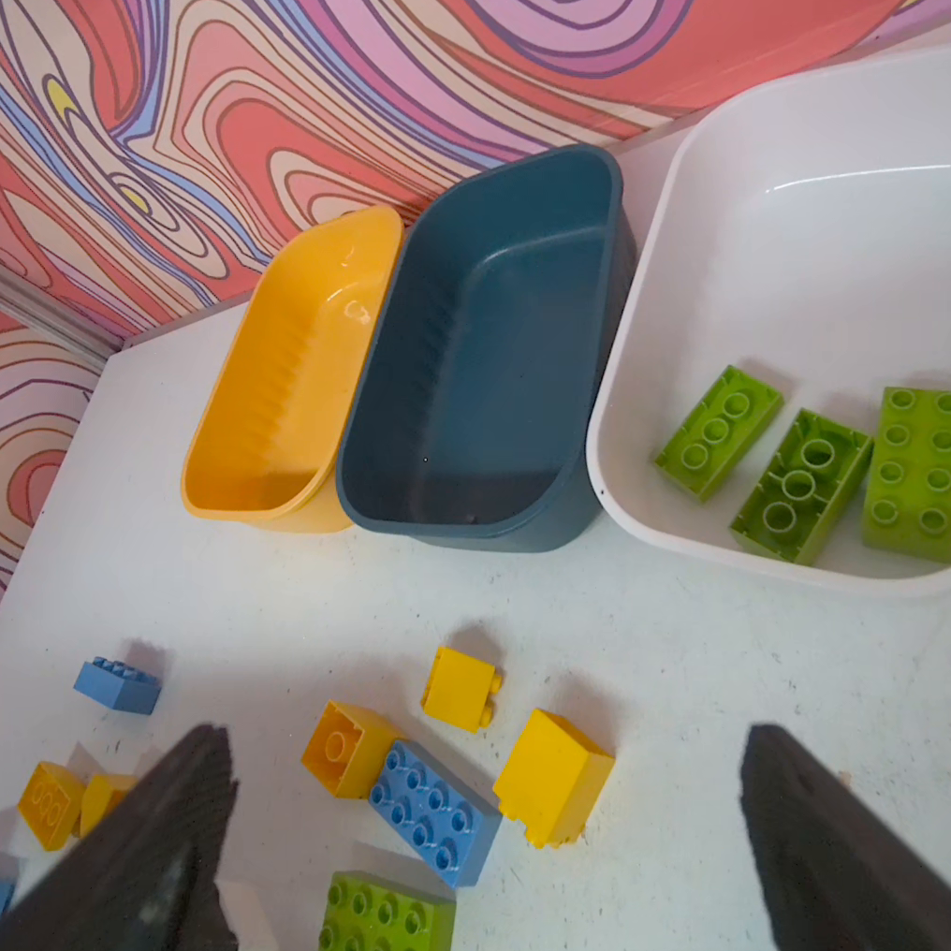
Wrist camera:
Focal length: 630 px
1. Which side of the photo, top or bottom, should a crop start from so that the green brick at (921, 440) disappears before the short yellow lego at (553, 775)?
Top
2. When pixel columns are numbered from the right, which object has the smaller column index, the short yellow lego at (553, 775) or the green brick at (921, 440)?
The green brick
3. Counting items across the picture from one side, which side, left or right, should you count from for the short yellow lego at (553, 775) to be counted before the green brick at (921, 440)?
Left
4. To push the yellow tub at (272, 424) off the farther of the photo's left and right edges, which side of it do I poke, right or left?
Left
